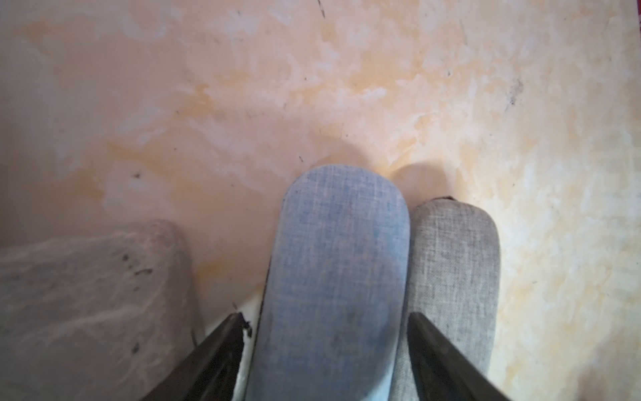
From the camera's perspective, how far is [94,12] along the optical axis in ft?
0.290

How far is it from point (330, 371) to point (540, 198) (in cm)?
20.7

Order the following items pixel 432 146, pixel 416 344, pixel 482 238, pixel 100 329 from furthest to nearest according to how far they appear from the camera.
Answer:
pixel 432 146 → pixel 482 238 → pixel 416 344 → pixel 100 329

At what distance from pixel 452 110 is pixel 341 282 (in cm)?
13.1

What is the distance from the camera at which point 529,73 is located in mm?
173

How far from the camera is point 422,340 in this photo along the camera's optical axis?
0.266 ft

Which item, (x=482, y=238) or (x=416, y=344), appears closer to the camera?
(x=416, y=344)

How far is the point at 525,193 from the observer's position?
6.89 inches

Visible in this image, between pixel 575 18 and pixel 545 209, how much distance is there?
0.509 ft

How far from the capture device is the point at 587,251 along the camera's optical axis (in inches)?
8.06

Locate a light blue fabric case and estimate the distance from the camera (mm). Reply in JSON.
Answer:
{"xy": [333, 263], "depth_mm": 88}

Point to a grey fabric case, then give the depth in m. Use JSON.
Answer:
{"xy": [454, 263], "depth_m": 0.108}

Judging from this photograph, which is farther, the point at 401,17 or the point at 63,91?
the point at 401,17

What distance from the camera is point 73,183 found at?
8.8 cm

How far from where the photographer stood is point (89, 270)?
65mm

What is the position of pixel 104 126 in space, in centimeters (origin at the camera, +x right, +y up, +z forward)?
(-8.8, 2.7, 9.0)

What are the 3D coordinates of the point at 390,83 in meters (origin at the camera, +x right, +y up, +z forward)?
(0.040, 0.063, 0.133)

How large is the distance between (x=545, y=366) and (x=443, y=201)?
19.4 cm

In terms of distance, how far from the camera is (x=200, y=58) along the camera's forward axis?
10.1 cm
